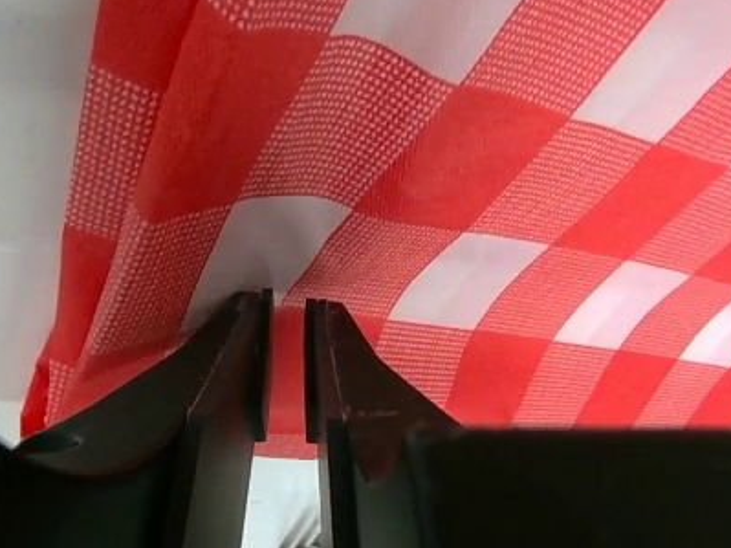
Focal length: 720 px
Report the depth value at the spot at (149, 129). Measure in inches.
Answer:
4 inches
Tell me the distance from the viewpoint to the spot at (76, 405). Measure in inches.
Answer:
6 inches
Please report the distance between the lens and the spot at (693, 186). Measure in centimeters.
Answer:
17 centimeters
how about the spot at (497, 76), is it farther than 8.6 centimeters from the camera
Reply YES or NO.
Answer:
YES
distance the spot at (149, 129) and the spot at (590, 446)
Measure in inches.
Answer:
4 inches
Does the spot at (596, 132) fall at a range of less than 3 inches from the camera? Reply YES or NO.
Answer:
NO
